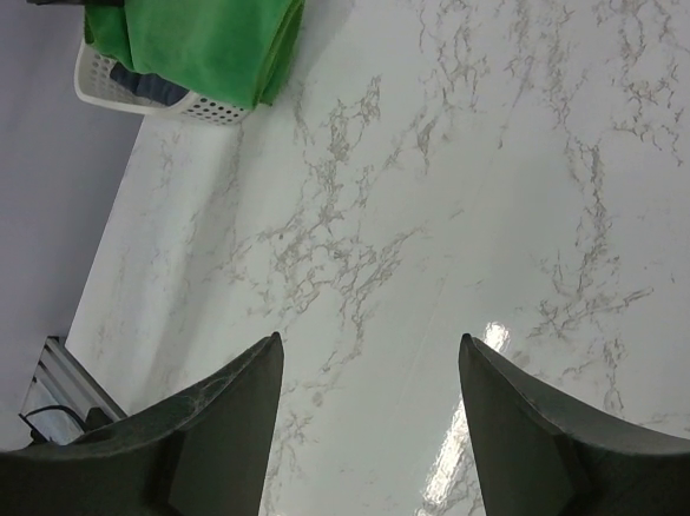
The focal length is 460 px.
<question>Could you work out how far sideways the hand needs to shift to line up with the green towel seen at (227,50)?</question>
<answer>left by 14.2 cm</answer>
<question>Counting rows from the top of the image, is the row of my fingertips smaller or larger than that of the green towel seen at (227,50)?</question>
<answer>larger</answer>
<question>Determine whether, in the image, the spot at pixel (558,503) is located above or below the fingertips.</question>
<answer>below</answer>
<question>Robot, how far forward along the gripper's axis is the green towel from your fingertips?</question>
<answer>39.0 cm</answer>
